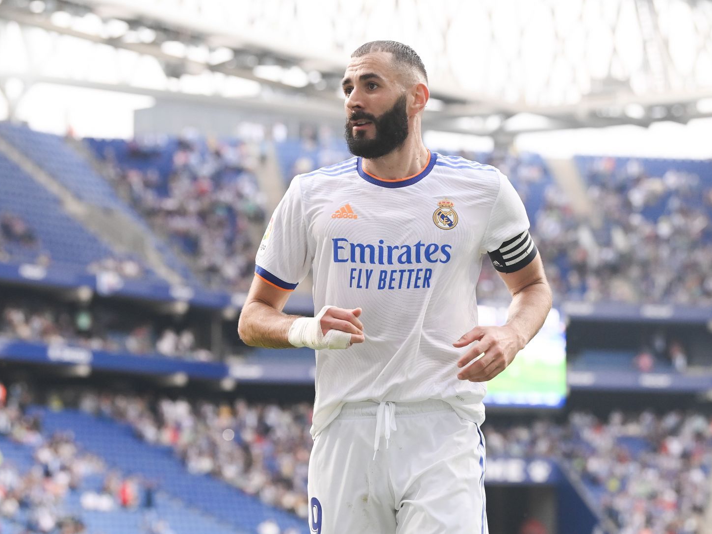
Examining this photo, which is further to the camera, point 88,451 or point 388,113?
point 88,451

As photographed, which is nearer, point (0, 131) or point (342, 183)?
point (342, 183)

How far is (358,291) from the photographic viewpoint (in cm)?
991

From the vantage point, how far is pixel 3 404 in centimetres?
6352

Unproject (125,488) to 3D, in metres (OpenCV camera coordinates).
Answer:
(-5.06, 4.86, 57.79)

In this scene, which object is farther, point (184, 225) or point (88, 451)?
point (184, 225)

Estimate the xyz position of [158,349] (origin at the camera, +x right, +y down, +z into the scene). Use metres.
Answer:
(-5.59, 2.33, 74.21)

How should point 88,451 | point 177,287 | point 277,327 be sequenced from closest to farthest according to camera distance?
point 277,327 → point 88,451 → point 177,287

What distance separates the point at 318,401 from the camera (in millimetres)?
10166

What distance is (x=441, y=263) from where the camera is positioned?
9.95 metres

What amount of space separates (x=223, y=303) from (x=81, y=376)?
5.14 metres

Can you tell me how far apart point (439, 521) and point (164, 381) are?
67.0 m

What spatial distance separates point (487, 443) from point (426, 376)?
228 ft

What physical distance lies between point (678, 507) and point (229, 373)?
46.9 ft

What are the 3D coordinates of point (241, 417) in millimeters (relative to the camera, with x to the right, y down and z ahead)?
(-3143, 4133, 72105)

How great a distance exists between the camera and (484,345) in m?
9.24

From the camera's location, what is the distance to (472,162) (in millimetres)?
10441

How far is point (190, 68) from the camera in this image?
76.1m

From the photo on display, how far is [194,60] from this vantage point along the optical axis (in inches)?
2978

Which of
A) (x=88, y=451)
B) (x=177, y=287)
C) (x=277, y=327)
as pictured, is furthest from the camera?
(x=177, y=287)

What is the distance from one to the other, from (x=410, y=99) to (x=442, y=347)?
0.96 metres

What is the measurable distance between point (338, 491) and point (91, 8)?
186ft

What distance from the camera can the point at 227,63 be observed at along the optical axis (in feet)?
253
